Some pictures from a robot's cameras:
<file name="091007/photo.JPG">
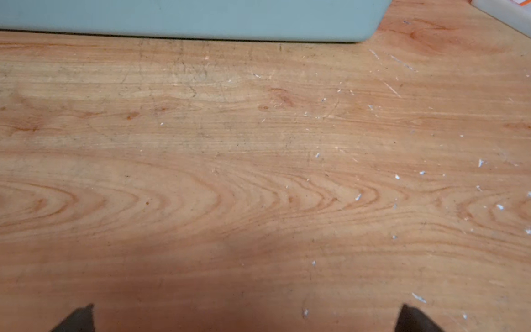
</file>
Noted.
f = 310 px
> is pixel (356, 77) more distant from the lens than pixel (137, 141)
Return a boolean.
true
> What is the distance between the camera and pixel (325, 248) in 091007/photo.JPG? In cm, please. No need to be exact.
approximately 18 cm
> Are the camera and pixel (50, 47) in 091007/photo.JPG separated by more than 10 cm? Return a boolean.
true
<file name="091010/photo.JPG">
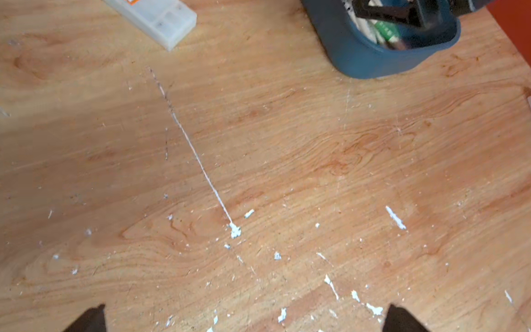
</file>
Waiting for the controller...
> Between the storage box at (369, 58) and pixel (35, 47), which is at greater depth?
the storage box at (369, 58)
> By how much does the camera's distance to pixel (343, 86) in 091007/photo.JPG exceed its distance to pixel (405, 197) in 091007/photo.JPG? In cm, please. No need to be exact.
approximately 5 cm
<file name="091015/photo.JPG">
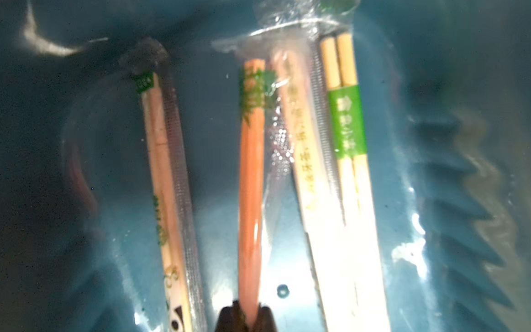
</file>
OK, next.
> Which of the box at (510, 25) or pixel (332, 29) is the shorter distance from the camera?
the box at (510, 25)
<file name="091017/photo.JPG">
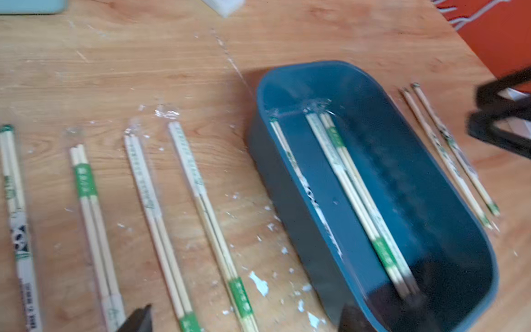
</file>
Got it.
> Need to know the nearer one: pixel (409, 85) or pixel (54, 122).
pixel (54, 122)
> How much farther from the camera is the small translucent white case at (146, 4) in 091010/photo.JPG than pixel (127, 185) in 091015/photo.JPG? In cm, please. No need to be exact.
18 cm
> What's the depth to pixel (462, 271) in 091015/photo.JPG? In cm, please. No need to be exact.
approximately 14 cm
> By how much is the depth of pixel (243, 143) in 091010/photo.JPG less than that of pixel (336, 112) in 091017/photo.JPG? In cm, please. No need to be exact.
8 cm
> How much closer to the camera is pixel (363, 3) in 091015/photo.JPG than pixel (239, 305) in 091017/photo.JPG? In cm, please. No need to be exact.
13 cm
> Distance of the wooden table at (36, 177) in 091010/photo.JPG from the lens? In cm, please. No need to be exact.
approximately 24 cm
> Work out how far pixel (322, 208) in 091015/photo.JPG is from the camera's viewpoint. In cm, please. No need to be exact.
approximately 13 cm
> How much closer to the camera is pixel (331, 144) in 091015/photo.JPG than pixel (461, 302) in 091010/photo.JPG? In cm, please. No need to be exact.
20 cm
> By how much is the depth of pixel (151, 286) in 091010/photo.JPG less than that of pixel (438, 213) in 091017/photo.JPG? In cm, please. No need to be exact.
9 cm
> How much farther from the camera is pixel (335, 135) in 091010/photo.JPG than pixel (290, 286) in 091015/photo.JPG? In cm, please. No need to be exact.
20 cm
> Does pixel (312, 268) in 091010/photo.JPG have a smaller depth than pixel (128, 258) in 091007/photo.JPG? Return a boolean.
false
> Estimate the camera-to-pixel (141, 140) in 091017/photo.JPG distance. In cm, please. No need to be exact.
approximately 27 cm
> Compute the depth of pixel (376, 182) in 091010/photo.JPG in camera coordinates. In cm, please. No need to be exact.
approximately 34 cm
